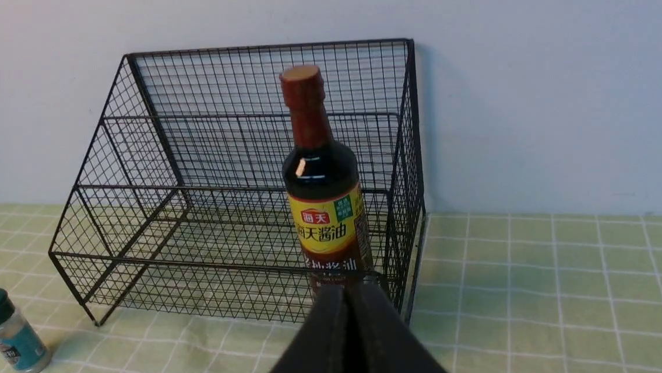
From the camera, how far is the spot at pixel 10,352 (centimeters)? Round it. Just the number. 56
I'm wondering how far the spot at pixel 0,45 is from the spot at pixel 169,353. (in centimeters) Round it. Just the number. 48
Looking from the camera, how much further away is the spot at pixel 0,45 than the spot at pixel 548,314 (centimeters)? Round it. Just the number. 18
